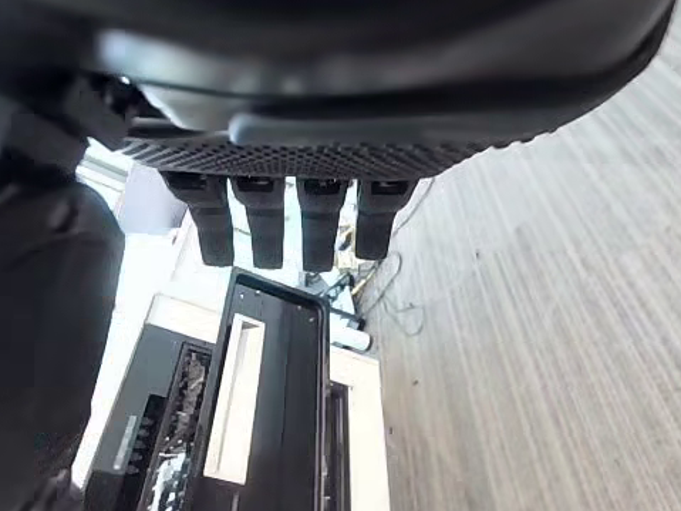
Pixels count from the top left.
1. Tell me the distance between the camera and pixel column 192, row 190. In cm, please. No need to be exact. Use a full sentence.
The range from the camera to pixel column 192, row 190 is 13 cm.
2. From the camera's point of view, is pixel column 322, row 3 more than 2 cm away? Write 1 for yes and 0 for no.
1
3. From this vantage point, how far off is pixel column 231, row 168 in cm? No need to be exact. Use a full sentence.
The range from the camera to pixel column 231, row 168 is 9 cm.
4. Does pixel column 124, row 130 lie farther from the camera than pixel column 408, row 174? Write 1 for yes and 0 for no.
0
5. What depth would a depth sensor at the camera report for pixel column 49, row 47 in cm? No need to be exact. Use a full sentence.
The camera's distance to pixel column 49, row 47 comes out to 5 cm.
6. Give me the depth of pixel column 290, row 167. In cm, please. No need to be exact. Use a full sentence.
Seen from the camera, pixel column 290, row 167 lies at a depth of 9 cm.
